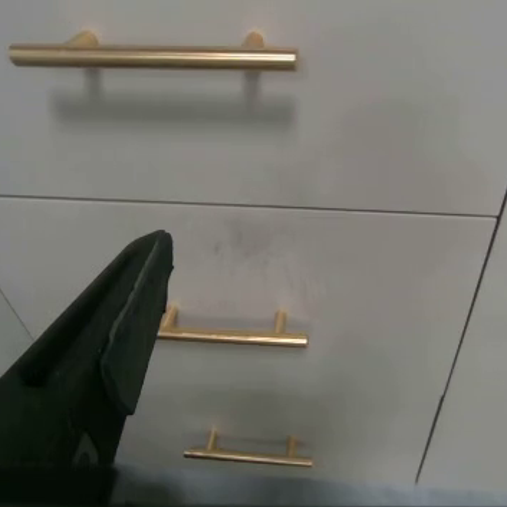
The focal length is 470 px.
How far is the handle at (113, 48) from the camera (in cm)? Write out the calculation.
Real size ≈ 12.8 cm
Edge pixels: (10, 46), (296, 52)
Size in the image = √((296 - 10)² + (52 - 46)²) = 286 px
Distance from the camera = focal length × real size / size in the image = 470 × 12.8 / 286 = 21.0 cm
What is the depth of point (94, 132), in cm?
26.1
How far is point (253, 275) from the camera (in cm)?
33.2
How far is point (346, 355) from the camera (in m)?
0.39
